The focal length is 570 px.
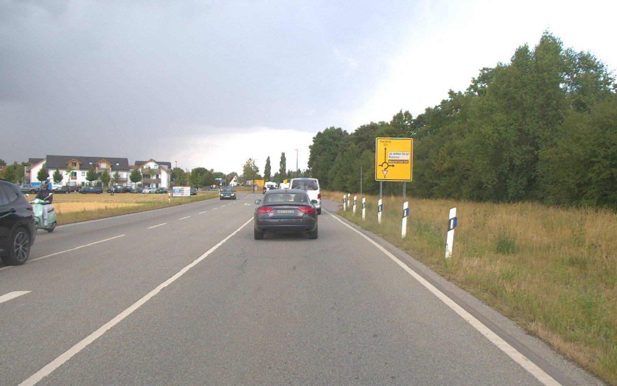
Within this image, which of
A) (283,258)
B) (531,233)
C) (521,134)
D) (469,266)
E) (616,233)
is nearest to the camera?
(469,266)

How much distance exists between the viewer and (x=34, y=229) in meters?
11.8

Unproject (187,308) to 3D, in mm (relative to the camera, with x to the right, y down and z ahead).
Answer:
(-1507, 1379, 7170)

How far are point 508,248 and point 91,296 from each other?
30.2 feet

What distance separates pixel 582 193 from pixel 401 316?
22.7 meters

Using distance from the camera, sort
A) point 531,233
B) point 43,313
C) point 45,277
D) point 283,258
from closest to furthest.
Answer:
point 43,313, point 45,277, point 283,258, point 531,233

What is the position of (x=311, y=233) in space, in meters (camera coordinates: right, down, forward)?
(0.07, 1.10, 16.21)

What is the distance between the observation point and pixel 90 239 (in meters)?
16.8

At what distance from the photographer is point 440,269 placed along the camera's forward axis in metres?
10.5

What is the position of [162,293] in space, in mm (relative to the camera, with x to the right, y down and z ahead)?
(-2075, 1359, 8175)

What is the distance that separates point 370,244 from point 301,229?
201cm

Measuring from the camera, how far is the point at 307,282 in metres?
9.01

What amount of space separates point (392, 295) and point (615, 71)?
32436 millimetres

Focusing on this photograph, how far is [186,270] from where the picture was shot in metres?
10.3

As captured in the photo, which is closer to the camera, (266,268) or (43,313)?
(43,313)

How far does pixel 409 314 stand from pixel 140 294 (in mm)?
3845

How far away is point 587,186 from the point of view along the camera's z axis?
995 inches

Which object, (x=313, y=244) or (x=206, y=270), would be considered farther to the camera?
(x=313, y=244)

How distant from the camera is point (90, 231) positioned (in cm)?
1987

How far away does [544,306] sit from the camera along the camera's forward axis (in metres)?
7.11

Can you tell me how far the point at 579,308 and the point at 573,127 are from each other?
22435 mm

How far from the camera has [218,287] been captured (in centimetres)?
866

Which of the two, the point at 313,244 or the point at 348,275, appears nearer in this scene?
the point at 348,275
